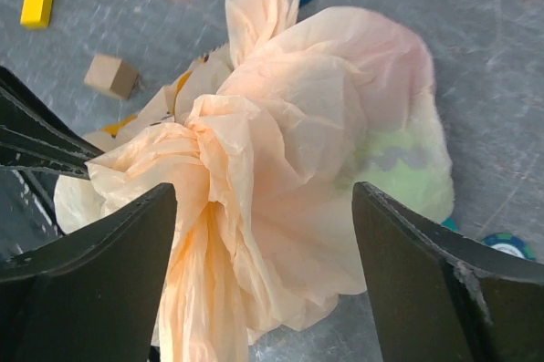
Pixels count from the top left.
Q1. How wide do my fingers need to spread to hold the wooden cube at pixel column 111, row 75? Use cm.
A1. 4.1 cm

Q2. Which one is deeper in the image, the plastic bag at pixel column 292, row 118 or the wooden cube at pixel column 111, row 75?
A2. the wooden cube

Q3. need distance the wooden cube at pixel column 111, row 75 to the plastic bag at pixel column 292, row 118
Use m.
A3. 0.224 m

